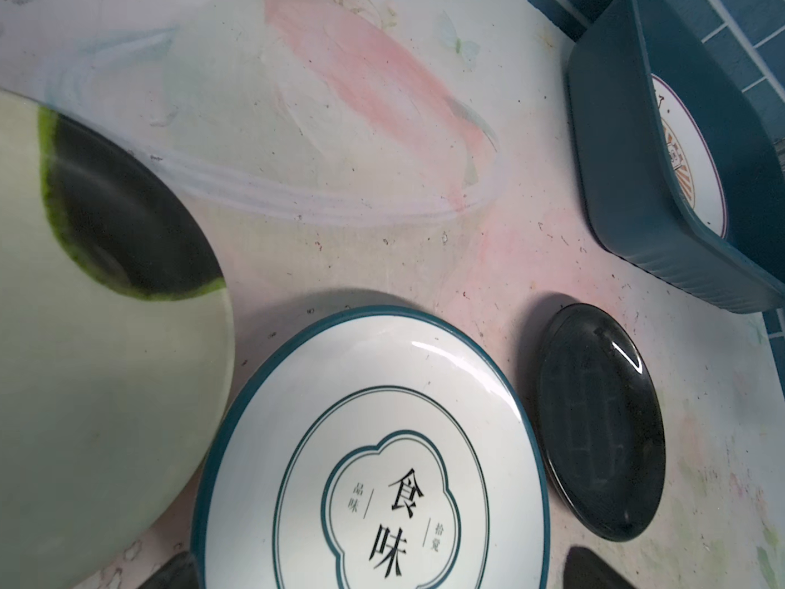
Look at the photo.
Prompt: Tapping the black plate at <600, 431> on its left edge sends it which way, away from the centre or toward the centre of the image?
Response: away from the centre

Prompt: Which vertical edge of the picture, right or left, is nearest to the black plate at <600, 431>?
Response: right

